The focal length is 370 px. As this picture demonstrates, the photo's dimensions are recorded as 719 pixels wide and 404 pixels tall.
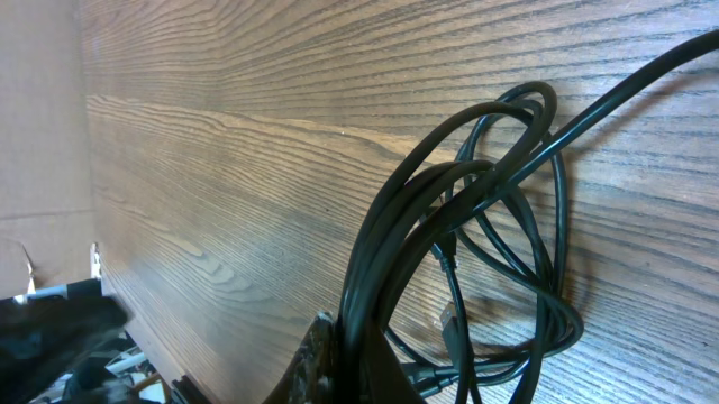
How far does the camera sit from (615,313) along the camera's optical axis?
16.0 cm

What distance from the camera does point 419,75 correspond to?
0.210 metres

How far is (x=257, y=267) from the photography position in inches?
13.73

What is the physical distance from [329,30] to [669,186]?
0.211 m

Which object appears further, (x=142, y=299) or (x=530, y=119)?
(x=142, y=299)

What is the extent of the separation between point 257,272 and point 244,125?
140 mm

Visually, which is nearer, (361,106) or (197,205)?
(361,106)

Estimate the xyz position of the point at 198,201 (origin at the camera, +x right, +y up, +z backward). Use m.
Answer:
(-0.181, -0.002, -0.416)

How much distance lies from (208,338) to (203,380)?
7.1cm

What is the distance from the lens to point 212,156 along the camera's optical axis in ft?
1.251

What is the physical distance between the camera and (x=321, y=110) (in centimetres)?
26.6

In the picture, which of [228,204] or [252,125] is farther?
[228,204]

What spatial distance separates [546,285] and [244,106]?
0.281 metres

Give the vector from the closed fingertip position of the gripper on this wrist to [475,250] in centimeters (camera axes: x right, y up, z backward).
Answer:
(6.3, 0.8, -9.6)

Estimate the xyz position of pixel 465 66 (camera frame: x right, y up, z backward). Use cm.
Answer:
(5.8, 7.0, -19.1)

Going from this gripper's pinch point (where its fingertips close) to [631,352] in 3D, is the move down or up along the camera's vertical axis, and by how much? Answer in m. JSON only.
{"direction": "down", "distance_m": 0.032}

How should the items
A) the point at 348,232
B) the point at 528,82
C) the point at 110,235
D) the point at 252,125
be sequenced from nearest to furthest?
the point at 528,82 < the point at 348,232 < the point at 252,125 < the point at 110,235

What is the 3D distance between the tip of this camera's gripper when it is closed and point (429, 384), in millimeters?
151

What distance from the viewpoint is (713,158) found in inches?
5.26

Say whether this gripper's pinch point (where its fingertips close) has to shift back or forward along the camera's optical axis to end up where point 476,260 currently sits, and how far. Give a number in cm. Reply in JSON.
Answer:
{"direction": "forward", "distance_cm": 10.6}

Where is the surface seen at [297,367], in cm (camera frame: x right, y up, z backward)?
(-1.1, -3.0, -6.6)

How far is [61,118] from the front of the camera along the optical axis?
2.200ft

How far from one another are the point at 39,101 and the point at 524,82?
808 mm

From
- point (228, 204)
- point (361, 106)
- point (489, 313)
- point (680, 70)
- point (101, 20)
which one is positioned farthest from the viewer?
point (101, 20)

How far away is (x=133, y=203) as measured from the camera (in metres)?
0.568

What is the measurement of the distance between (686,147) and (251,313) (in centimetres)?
35.4

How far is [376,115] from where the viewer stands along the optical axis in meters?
0.234
